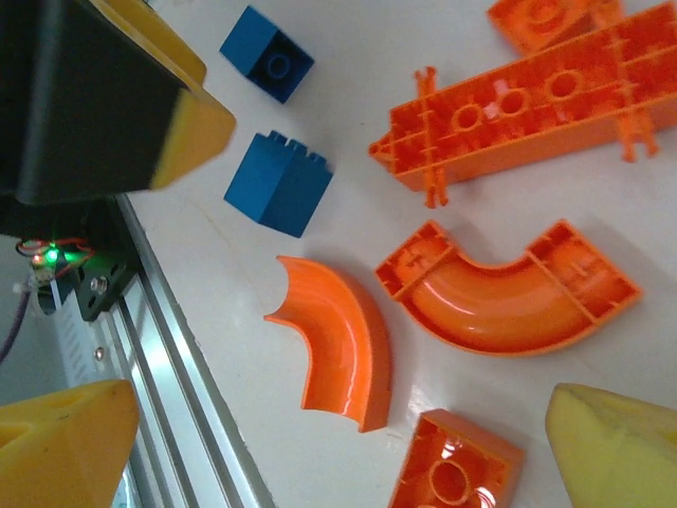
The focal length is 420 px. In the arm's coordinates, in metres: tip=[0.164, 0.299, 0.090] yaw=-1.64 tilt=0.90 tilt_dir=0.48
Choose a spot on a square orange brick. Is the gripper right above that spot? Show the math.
Square orange brick: pixel (455, 476)
Spot straight below the gripper: (456, 389)
Offset right in the image ≈ 0.003 m
Offset up in the image ≈ -0.027 m
Image right, in the arm's axes = (cos(yaw), sin(yaw)) = (cos(-1.64), sin(-1.64)) = (-0.069, -0.998)
Image up, in the arm's axes = (-sin(yaw), cos(yaw)) = (0.998, -0.069)
Move = offset right × image right + offset up × image up = 0.003 × (-0.069, -0.998) + (-0.027) × (0.998, -0.069) = (-0.027, -0.001) m
Goal = tip + move = (0.164, 0.299) + (-0.027, -0.001) = (0.137, 0.298) m
Length of the move = √((-0.027)² + (-0.001)²) = 0.027 m
Lined up (within 0.02 m)? 0.027 ≥ 0.02, so no
